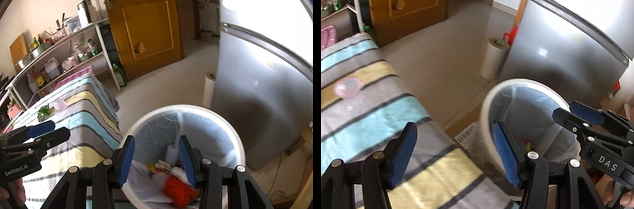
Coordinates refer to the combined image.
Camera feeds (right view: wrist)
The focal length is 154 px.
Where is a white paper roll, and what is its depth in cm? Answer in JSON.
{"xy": [493, 58], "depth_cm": 87.5}
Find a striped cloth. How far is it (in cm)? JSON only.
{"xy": [332, 137], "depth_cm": 15.0}
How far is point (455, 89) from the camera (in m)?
0.920
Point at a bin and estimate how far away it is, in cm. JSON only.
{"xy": [488, 102], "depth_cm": 27.4}
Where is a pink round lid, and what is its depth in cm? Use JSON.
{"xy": [347, 87], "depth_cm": 17.6}
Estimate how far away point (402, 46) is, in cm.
115.6
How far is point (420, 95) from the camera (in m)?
0.862
